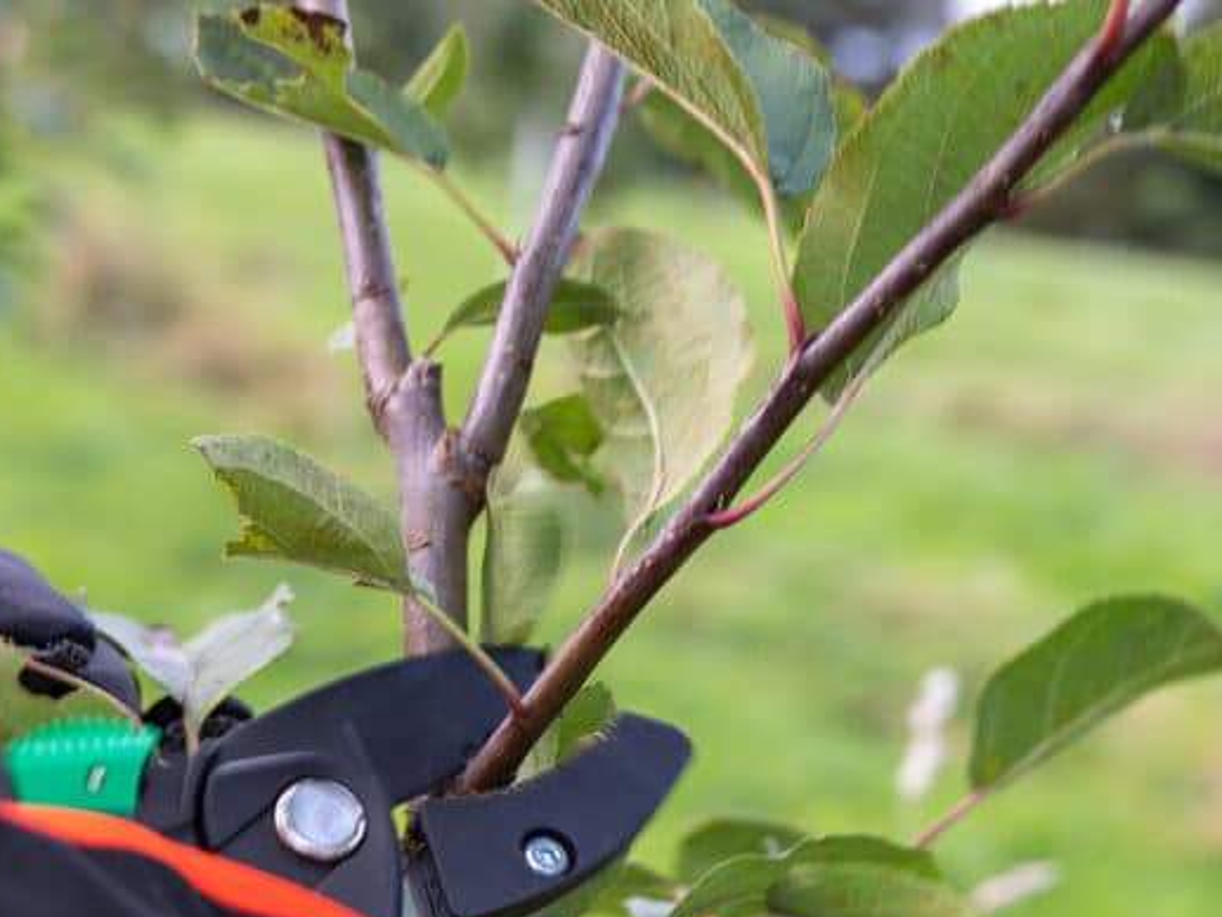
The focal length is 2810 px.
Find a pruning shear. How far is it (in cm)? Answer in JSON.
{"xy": [374, 766], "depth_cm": 40.3}
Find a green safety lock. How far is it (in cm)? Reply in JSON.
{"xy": [81, 764], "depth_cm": 37.4}
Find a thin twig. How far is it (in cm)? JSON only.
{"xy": [540, 275], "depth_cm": 46.4}
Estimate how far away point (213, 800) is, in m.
0.382
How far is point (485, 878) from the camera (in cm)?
39.2
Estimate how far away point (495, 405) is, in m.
0.457
